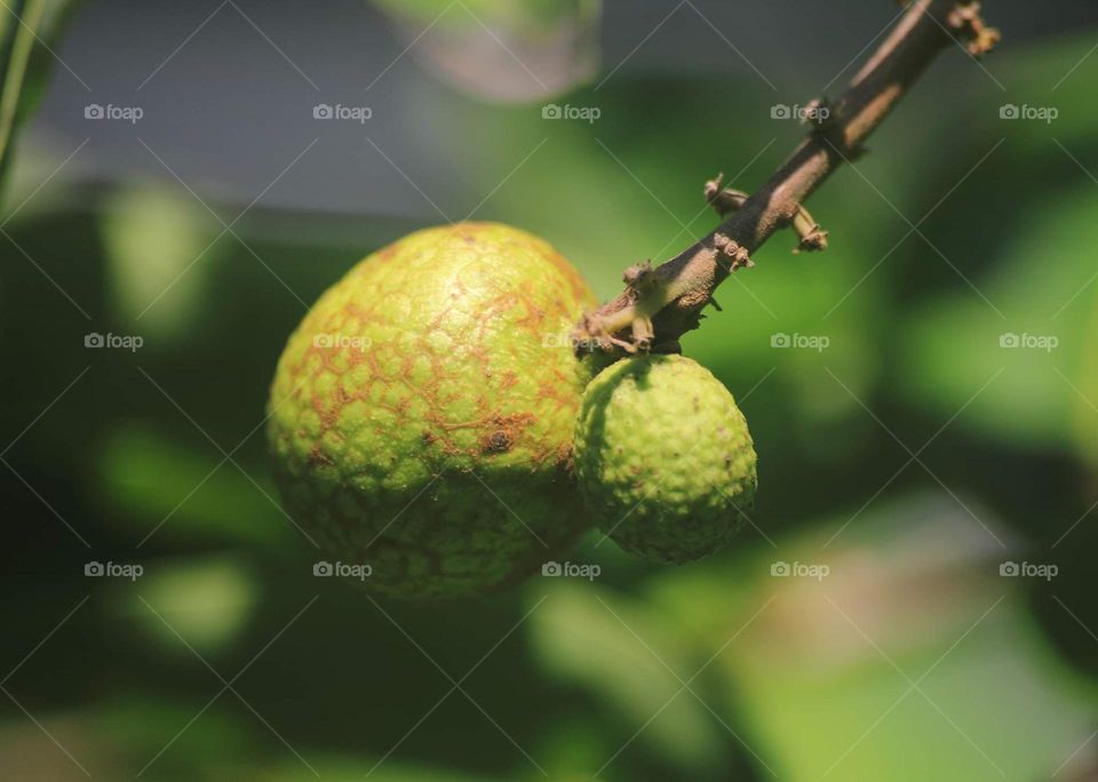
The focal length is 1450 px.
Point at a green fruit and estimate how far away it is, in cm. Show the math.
Pixel: (436, 412)
Edges: (395, 593), (480, 223)
Apparent span = sqrt((480 - 395)**2 + (593 - 223)**2) = 380 px
Physical span ~ 2.3 cm
Depth = focal length * physical span / apparent span = 1450 * 2.3 / 380 = 8.8 cm
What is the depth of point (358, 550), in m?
0.090
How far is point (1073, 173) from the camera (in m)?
0.113
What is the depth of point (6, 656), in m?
0.110
